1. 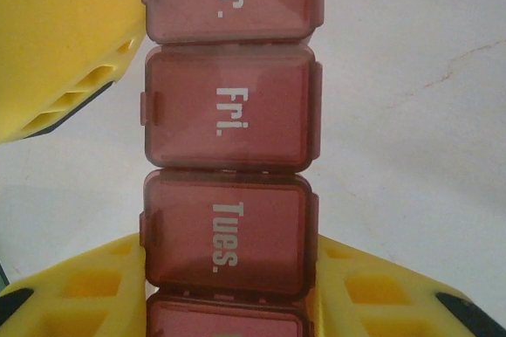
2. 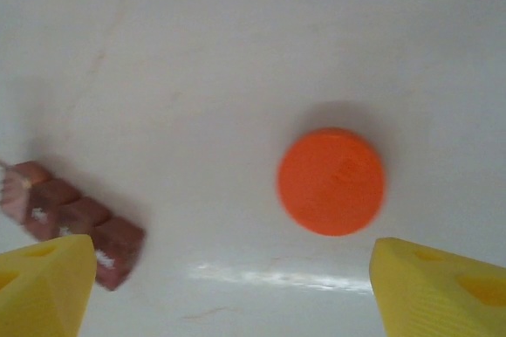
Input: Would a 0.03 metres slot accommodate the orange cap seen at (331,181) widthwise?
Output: no
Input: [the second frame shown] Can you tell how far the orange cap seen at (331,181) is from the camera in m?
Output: That's 0.159 metres.
